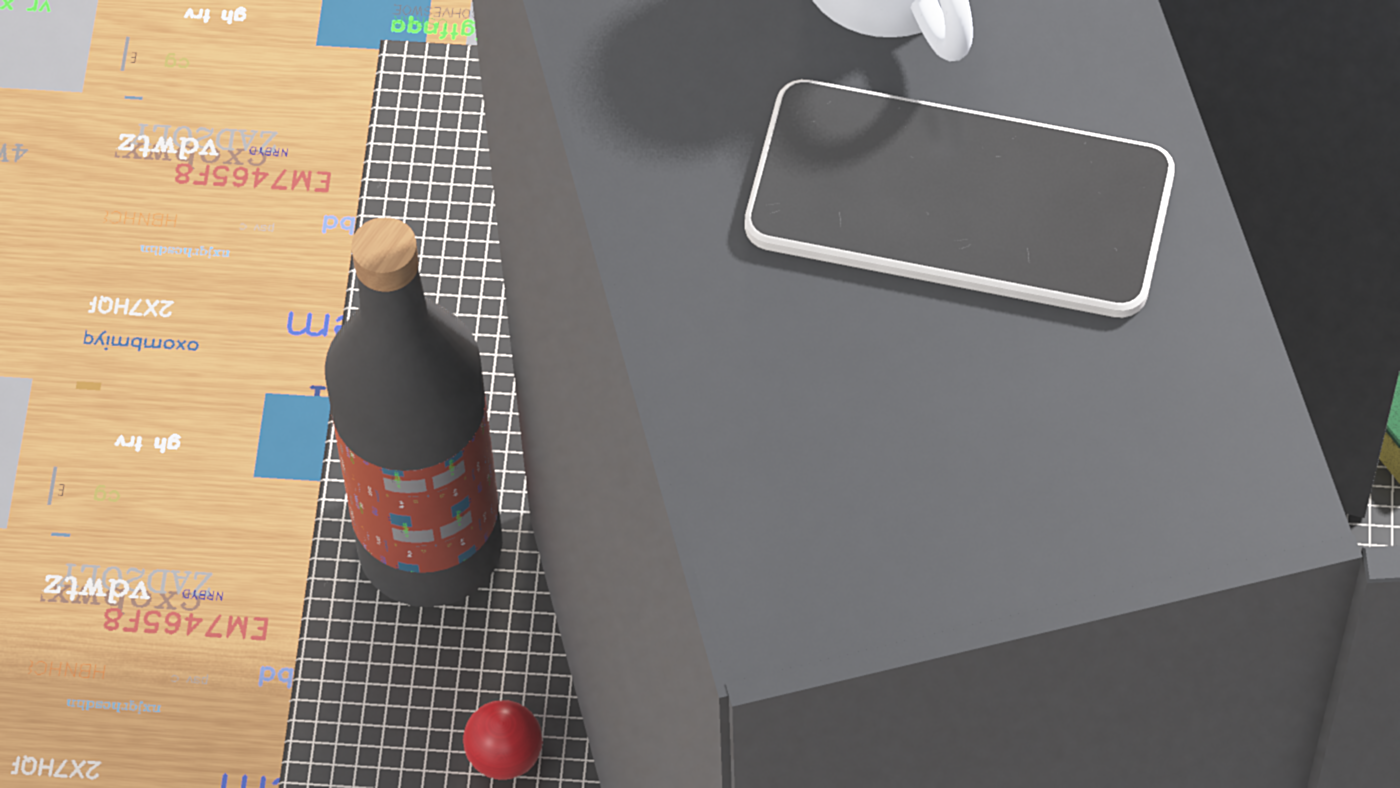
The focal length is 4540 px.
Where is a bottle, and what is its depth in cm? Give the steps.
Position in the image: (412, 430)
Endpoints: (333, 421), (485, 402)
Size in the image = √((485 − 333)² + (421 − 402)²) = 153 px
Real size ≈ 7.4 cm
Depth = focal length × real size / size in the image = 4540 × 7.4 / 153 = 219.6 cm
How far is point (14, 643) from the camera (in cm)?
301.3
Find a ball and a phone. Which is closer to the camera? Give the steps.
Ball: pixel (502, 739), depth ≈ 226.3 cm
Phone: pixel (960, 198), depth ≈ 163.7 cm
Comparison: 163.7 < 226.3
Answer: phone
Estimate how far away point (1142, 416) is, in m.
1.602
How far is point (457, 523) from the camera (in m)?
2.273
